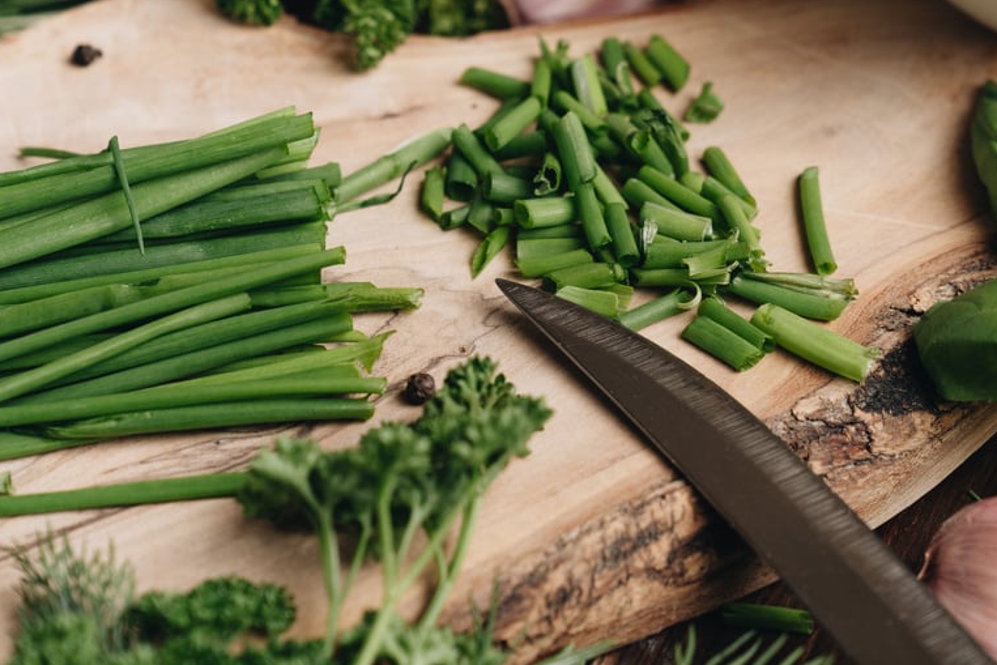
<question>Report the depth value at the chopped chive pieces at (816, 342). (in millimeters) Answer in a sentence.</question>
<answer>The chopped chive pieces at (816, 342) has a depth from the camera of 330 millimeters.</answer>
